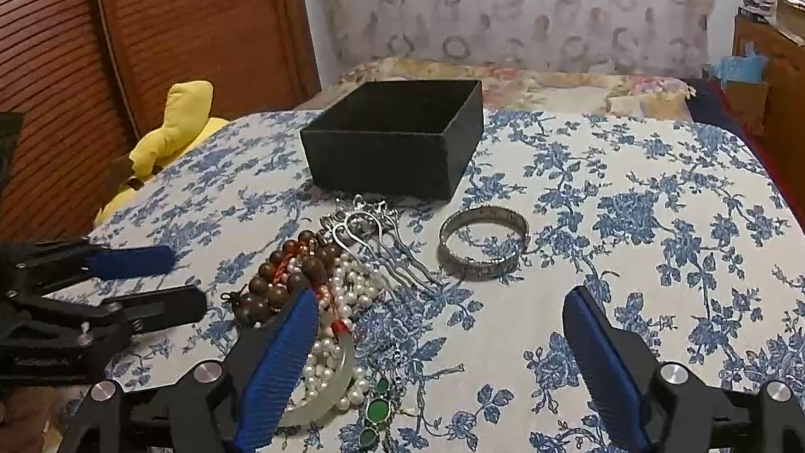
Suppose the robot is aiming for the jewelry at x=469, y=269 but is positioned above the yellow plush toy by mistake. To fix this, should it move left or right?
Right
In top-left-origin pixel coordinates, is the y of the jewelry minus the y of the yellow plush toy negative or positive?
Positive
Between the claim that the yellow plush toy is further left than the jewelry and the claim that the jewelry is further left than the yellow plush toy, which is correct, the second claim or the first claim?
The first claim
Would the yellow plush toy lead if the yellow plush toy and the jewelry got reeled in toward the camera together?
No
